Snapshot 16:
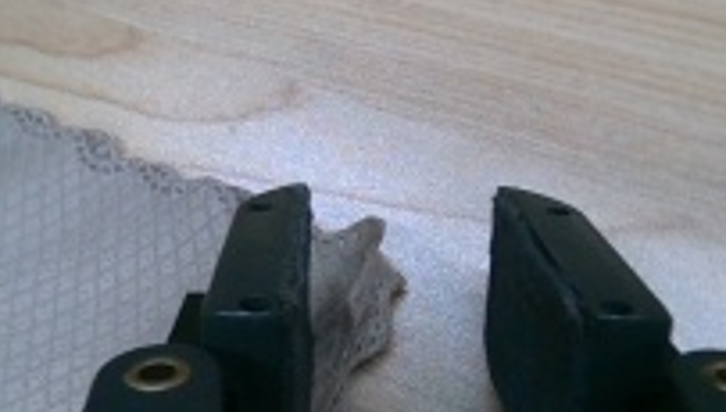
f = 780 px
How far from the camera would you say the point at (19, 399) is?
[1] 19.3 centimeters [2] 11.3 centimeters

2

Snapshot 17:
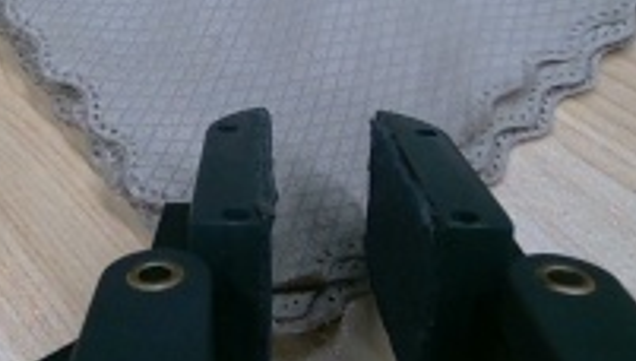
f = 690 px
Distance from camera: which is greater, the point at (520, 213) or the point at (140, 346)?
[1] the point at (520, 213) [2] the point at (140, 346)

1

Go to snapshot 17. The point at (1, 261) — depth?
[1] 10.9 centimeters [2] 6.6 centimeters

1

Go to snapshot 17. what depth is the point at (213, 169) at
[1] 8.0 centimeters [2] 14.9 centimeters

1

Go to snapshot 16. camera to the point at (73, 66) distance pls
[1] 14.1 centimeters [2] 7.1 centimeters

1

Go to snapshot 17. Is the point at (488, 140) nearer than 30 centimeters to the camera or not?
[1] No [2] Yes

2

